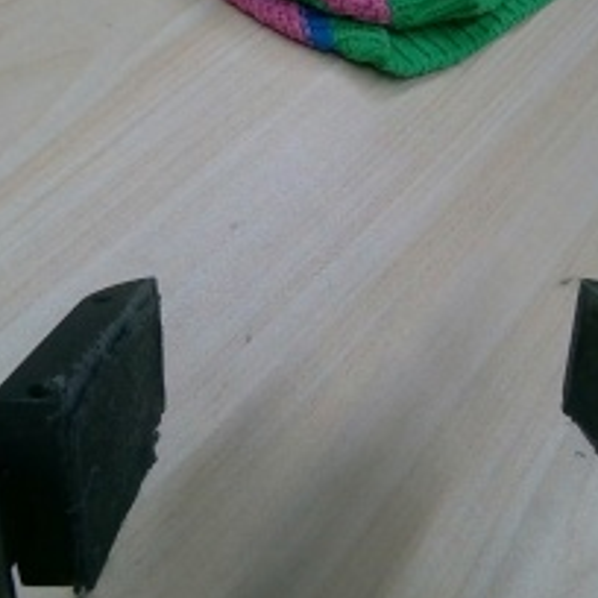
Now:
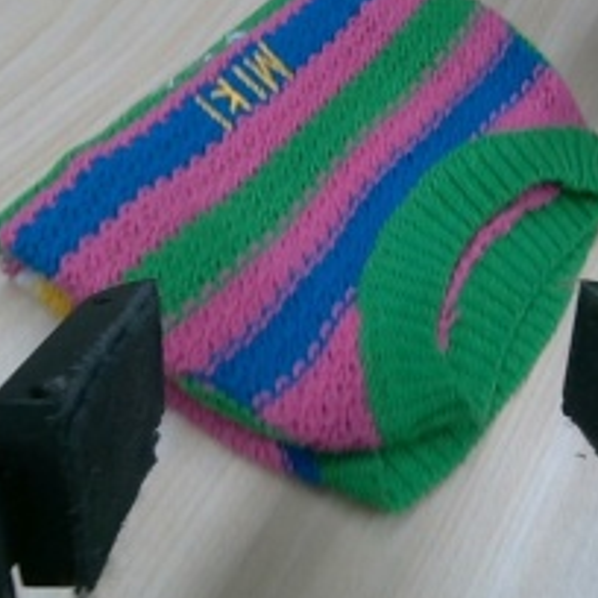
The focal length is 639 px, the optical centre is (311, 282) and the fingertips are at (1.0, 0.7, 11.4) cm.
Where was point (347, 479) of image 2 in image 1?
[356, 41]
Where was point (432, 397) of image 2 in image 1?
out of view
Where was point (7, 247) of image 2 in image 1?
out of view
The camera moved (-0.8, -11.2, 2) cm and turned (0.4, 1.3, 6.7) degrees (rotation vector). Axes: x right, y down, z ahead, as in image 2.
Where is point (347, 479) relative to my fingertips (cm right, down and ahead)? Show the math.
Same point in image 1: (356, 41)
Lens distortion: small
Without the rotation = (356, 41) rotated by (-0.4, -1.3, -6.7) degrees = (313, 44)
Shift in y = 44 - 479 = -435 px
Pixels from centre = 44 - 282 = -238 px
Depth = (focal length × move down - pixels from centre × move ahead) / shift = (639 × (-11.2) - (-238) × 2) / (-435) = (-7156.8 - (-476)) / (-435) = -6680.8 / (-435) = 15.4 cm
Right of the camera = (x - centre x) × depth / focal length = (347 - 311) × 15.4 / 639 = 0.9 cm
Down from the camera = (y - centre y) × depth / focal length = (479 - 282) × 15.4 / 639 = 4.7 cm
From the fingertips = (right, down, depth) - fingertips = (0.9, 4.7, 15.4) - (1.0, 0.7, 11.4) = (-0.1, 4.0, 4.0) cm
Is that point where the fingertips would close? no
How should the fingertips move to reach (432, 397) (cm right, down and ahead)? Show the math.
Same point in image 1: out of view, so can't triangulate
Depth by eye ≈ 15.6 cm
Right of the camera = (x - centre x) × depth / focal length = (432 - 311) × 15.6 / 639 = 3.0 cm
Down from the camera = (y - centre y) × depth / focal length = (397 - 282) × 15.6 / 639 = 2.8 cm
From the fingertips = (right, down, depth) - fingertips = (3.0, 2.8, 15.6) - (1.0, 0.7, 11.4) = (2.0, 2.1, 4.2) cm
Is that point where the fingertips would close? no
